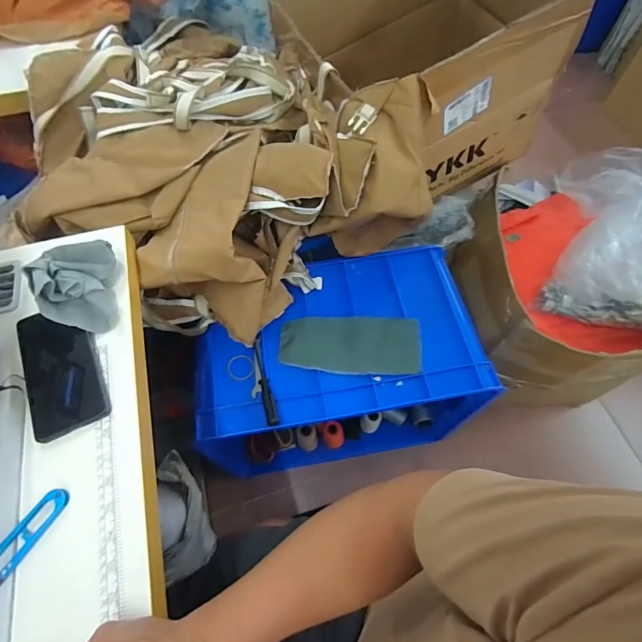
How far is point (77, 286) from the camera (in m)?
0.448
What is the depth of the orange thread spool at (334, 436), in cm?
105.4
